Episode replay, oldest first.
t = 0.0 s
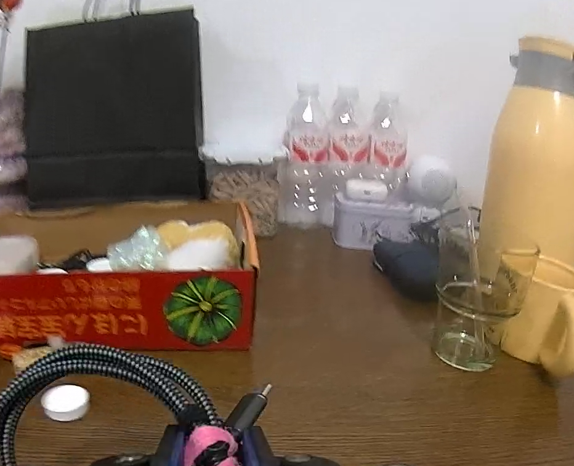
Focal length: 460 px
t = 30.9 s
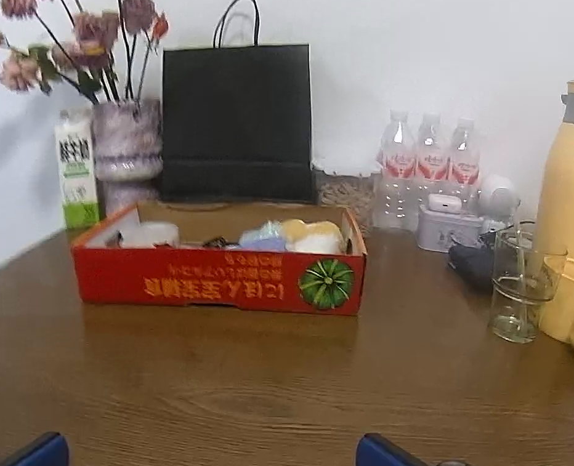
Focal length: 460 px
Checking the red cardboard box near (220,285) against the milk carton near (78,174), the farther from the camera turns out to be the milk carton.
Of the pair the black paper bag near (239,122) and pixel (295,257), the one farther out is the black paper bag near (239,122).
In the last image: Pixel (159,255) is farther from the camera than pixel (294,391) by 4.7 in.
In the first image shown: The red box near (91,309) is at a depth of 12.8 in.
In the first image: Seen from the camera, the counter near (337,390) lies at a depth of 12.4 in.
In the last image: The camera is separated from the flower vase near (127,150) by 30.1 in.
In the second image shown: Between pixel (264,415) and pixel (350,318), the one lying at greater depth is pixel (350,318).
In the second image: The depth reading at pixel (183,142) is 30.2 in.
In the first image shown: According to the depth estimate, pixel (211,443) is 4.8 in from the camera.
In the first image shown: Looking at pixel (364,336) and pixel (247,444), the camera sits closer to pixel (247,444).
